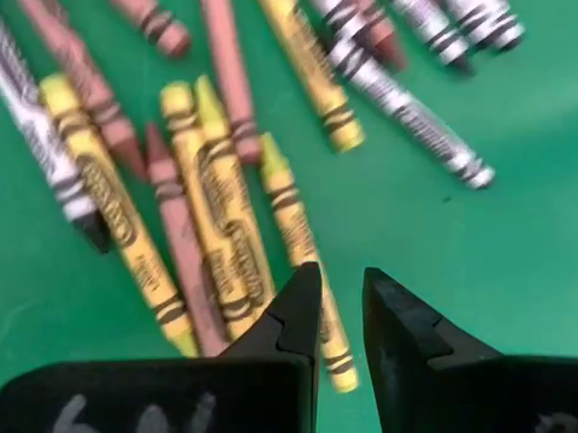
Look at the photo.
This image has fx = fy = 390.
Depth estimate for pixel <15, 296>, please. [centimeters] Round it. 11 cm
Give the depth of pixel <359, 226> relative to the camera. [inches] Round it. 6 in
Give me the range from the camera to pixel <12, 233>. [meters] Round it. 0.11 m
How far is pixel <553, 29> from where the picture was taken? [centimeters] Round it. 17 cm
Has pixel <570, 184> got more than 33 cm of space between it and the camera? no
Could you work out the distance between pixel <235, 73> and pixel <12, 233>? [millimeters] 80 mm
